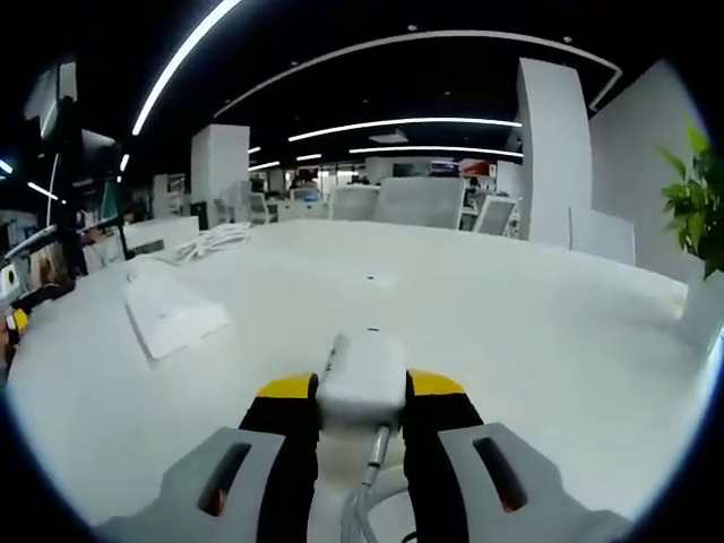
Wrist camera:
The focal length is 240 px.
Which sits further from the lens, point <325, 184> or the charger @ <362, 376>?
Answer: I'd go with point <325, 184>.
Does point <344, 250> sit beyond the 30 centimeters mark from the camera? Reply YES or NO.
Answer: YES
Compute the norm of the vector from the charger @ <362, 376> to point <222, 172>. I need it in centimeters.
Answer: Looks like 494.0 centimeters.
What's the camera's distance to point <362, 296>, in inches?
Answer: Point <362, 296> sits about 11.8 inches away.
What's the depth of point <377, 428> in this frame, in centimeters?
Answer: Looks like 8.7 centimeters.
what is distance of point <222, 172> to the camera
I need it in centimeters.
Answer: I'd estimate 377.5 centimeters.
